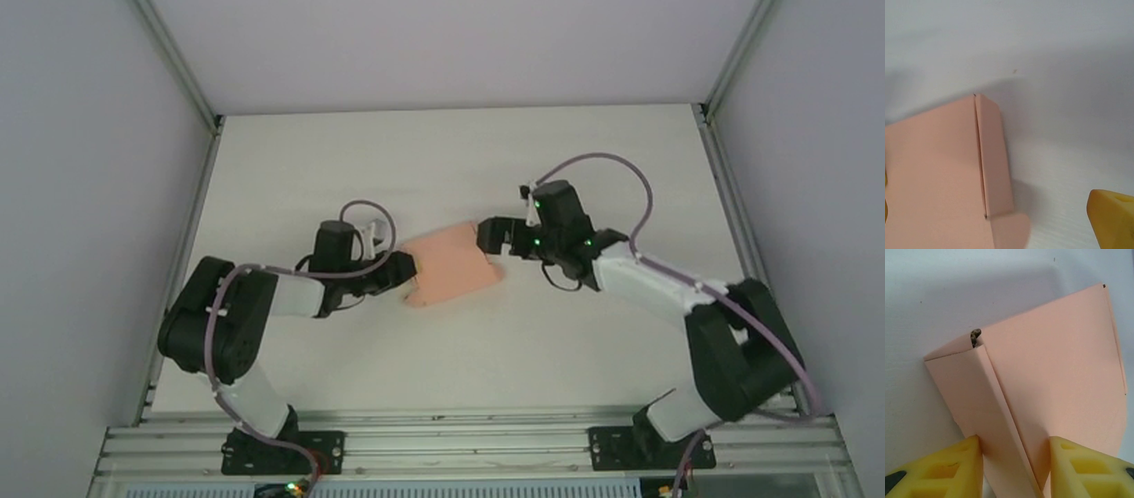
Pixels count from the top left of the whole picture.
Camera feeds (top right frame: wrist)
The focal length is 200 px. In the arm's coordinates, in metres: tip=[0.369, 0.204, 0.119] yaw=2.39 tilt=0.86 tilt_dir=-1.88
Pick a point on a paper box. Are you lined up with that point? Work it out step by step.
Paper box: pixel (931, 171)
Spot straight below the gripper: (1037, 193)
Offset right in the image ≈ -0.083 m
Offset up in the image ≈ 0.020 m
Image right, in the arm's axes = (cos(yaw), sin(yaw)) = (cos(2.39), sin(2.39)) = (-0.731, 0.683)
Image up, in the arm's axes = (-sin(yaw), cos(yaw)) = (-0.683, -0.731)
Move = offset right × image right + offset up × image up = -0.083 × (-0.731, 0.683) + 0.020 × (-0.683, -0.731) = (0.047, -0.071) m
Target = tip + move = (0.369, 0.204) + (0.047, -0.071) = (0.416, 0.133) m
Length of the move = √(0.047² + (-0.071)²) = 0.085 m
Lined up (within 0.02 m)? 0.085 ≥ 0.02, so no
